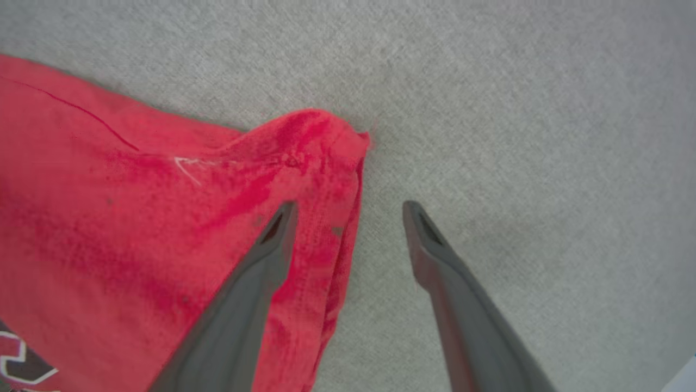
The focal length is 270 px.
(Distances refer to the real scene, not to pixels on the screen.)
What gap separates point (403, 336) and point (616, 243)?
15.6 cm

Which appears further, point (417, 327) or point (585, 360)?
point (585, 360)

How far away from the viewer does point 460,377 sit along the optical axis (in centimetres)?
6.0

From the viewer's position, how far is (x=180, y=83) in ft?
0.387

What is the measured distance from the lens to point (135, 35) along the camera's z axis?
0.367 ft

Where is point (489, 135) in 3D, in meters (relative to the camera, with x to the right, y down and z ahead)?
(0.077, -0.031, 0.141)

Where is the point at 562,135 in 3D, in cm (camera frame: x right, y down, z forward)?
(12.3, -3.3, 14.8)

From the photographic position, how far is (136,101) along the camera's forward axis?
11.8 cm

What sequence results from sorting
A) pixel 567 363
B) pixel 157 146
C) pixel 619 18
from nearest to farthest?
pixel 157 146
pixel 619 18
pixel 567 363

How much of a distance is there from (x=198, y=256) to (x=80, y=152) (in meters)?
0.071

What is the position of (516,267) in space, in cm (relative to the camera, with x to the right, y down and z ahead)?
(10.4, 4.5, 16.1)

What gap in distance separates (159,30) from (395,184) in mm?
129

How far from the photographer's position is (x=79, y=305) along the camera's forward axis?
127 millimetres

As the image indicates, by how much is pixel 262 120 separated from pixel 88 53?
3.18 inches

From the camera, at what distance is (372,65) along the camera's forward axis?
12.6 cm

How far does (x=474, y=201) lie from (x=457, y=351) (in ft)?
0.334

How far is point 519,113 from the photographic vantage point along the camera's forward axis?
0.141 metres

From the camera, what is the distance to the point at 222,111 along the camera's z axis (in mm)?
122

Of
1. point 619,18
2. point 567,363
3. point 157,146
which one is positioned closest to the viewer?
point 157,146

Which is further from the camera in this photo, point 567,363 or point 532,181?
point 567,363

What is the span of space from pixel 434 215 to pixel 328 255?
6.2cm

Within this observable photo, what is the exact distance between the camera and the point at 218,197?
0.412 feet
